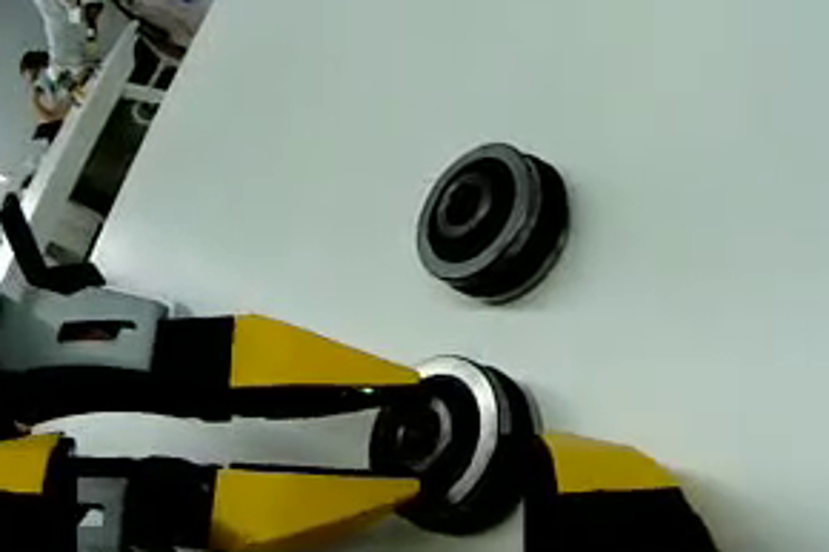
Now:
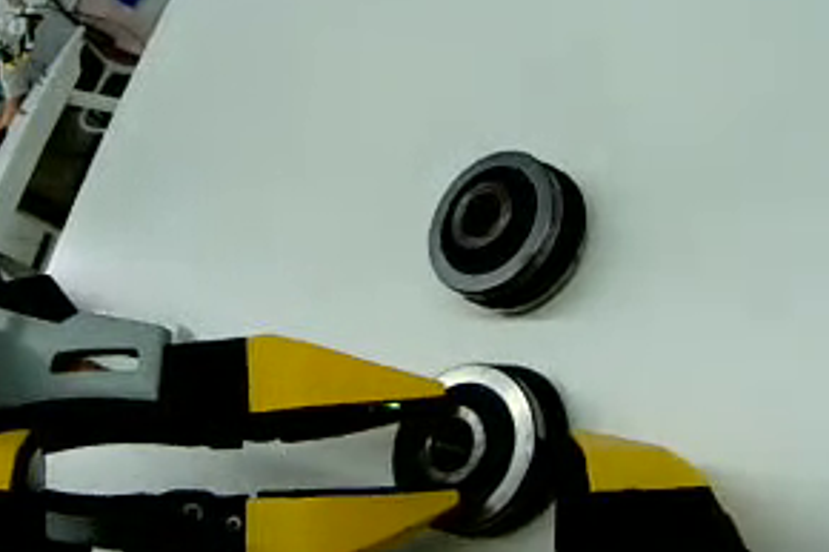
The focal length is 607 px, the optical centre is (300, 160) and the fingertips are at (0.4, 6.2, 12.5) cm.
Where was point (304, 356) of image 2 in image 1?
[286, 336]
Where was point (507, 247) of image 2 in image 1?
[484, 237]
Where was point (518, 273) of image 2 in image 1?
[492, 262]
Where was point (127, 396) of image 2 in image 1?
[122, 365]
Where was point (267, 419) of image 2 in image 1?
[246, 394]
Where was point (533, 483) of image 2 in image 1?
[496, 479]
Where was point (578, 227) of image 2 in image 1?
[559, 219]
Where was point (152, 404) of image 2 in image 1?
[144, 374]
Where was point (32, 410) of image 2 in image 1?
[38, 375]
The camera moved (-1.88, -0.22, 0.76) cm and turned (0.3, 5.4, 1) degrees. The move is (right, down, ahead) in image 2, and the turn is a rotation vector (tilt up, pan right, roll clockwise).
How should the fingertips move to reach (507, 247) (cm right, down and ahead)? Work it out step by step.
Match in image 1: (484, 237)
Lens distortion: small
Without the rotation = (484, 237) rotated by (-0.3, -5.4, -1) degrees = (424, 236)
Disparity in x = 424 - 507 = -83 px
Pixels from centre = 424 - 300 = 124 px
Depth = (focal length * move right - pixels from centre * move ahead) / disparity = (607 * (-1.88) - 124 * 0.76) / (-83) = (-1141.16 - 94.24) / (-83) = -1235.4 / (-83) = 14.9 cm
Right of the camera ~ 5.3 cm
Down from the camera ~ 2.2 cm
From the fingertips = (right, down, depth) - fingertips = (5.3, 2.2, 14.9) - (0.4, 6.2, 12.5) = (4.9, -4.0, 2.4) cm
Is that point where the fingertips would close? no
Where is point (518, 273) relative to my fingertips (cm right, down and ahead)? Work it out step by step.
Match in image 1: (492, 262)
Lens distortion: small
Without the rotation = (492, 262) rotated by (-0.3, -5.4, -1) degrees = (433, 260)
Disparity in x = 433 - 518 = -85 px
Pixels from centre = 433 - 300 = 133 px
Depth = (focal length * move right - pixels from centre * move ahead) / disparity = (607 * (-1.88) - 133 * 0.76) / (-85) = (-1141.16 - 101.08) / (-85) = -1242.24 / (-85) = 14.6 cm
Right of the camera ~ 5.6 cm
Down from the camera ~ 2.9 cm
From the fingertips = (right, down, depth) - fingertips = (5.6, 2.9, 14.6) - (0.4, 6.2, 12.5) = (5.2, -3.3, 2.1) cm
Is that point where the fingertips would close? no
